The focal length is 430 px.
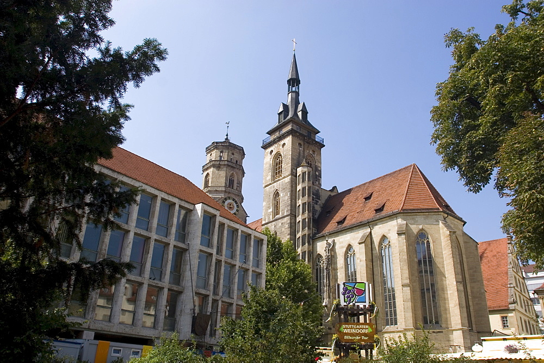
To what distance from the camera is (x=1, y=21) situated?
6.04 meters

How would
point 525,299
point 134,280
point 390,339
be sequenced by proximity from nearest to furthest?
point 390,339 < point 134,280 < point 525,299

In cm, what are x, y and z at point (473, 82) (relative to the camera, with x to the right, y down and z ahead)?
(740, -363, 1568)

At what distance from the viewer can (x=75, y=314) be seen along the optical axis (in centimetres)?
1805

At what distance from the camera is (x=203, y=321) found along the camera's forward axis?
22.5m

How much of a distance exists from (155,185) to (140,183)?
2049 mm

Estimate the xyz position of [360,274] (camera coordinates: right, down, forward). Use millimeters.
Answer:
(6952, 7337, 33500)

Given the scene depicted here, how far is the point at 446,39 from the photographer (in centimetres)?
1795

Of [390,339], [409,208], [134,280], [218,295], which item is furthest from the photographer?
[409,208]

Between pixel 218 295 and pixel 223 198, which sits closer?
pixel 218 295

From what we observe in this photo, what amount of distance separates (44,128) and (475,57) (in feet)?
46.8

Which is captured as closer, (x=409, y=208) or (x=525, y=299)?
(x=409, y=208)

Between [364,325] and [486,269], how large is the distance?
28397 millimetres

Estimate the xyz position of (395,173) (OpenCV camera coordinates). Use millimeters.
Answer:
(11489, -786, 39719)

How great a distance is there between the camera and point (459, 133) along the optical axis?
55.8 ft

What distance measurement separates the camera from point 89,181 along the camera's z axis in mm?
7711

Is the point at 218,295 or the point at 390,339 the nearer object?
the point at 390,339

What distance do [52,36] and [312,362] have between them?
9154 mm

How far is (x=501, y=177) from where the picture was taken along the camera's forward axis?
13797mm

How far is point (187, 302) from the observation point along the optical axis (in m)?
22.4

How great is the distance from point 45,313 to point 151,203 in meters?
12.7

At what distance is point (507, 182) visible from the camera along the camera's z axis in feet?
40.9

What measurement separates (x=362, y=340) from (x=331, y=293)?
1859 cm
